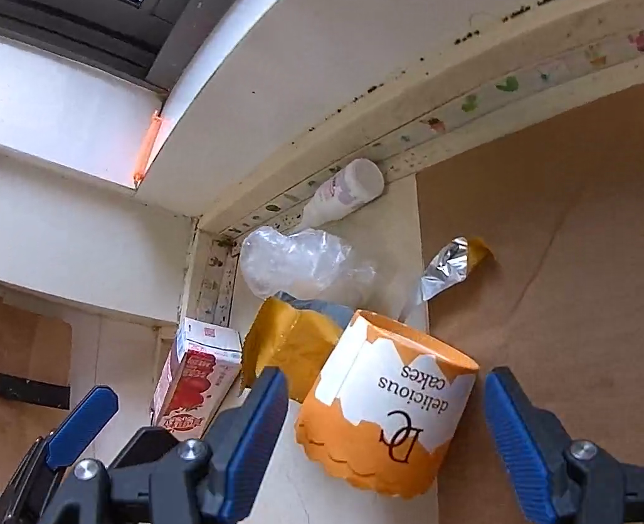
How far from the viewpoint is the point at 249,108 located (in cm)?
20.0

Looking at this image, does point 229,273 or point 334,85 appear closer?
point 334,85

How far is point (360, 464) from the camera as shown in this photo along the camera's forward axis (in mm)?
101

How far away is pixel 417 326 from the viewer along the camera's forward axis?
6.62 inches

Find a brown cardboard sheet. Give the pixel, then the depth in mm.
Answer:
(634, 249), 101 mm

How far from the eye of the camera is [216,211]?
314 millimetres

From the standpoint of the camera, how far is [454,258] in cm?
14.8

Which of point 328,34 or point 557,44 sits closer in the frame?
point 557,44

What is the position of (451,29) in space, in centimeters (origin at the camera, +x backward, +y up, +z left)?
(-13.3, 9.8, -5.0)

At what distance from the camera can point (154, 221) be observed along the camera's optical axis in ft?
1.120

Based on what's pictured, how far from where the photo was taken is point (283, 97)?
189 millimetres

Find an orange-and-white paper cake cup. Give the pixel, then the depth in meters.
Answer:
[392,405], 0.104 meters

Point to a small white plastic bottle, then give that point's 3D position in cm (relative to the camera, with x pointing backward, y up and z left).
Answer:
[345,187], at (-19.7, 3.8, -1.2)

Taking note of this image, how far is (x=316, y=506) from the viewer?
8.12 inches

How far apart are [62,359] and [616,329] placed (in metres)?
0.411

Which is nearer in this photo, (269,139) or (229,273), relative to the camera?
(269,139)

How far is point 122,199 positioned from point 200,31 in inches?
6.53

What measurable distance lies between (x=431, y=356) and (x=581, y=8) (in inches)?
5.57

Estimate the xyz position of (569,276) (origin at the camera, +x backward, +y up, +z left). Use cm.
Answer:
(-11.9, -0.5, -9.0)

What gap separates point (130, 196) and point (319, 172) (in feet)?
0.666
